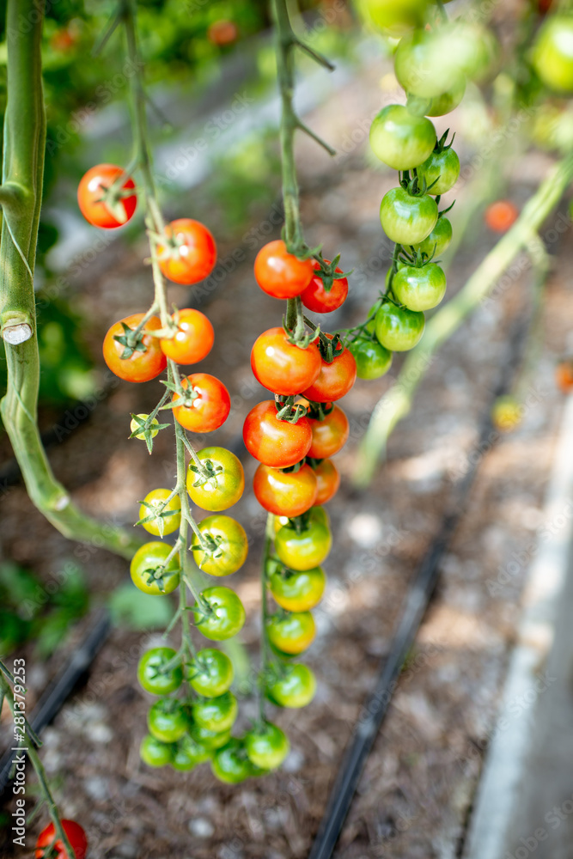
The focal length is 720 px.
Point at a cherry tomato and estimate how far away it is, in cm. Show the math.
Pixel: (283, 363)
Edges: (252, 346), (314, 380)
Size in pixels = √((314 − 252)² + (380 − 346)²) = 71 px
Physical size ≈ 3.2 cm
Distance from the camera = focal length × physical size ÷ size in pixels = 720 × 3.2 ÷ 71 = 32.5 cm
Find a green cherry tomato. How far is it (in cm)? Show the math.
Pixel: (401, 137)
Edges: (374, 118), (428, 155)
Size in pixels = √((428 − 374)² + (155 − 118)²) = 65 px
Physical size ≈ 2.9 cm
Distance from the camera = focal length × physical size ÷ size in pixels = 720 × 2.9 ÷ 65 = 32.1 cm
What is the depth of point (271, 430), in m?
0.353
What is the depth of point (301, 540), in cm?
42.1
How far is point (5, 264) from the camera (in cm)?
38.8
